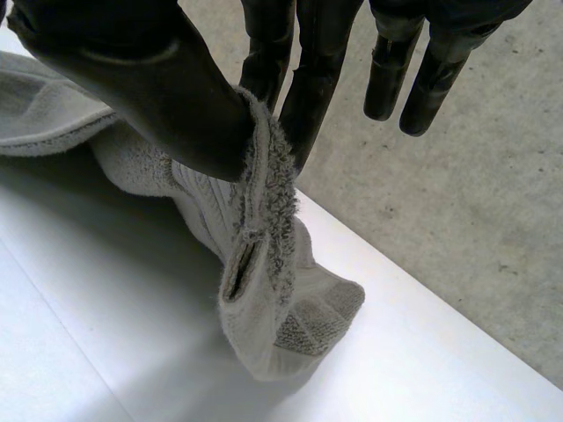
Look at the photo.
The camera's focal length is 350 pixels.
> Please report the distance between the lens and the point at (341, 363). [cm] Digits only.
33.1
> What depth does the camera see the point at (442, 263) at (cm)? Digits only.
60.8
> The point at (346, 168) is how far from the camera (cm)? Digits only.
67.8
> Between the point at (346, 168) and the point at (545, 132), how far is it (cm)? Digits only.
31.8
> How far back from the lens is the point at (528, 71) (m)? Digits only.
0.524
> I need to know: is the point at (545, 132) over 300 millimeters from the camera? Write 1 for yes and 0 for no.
1
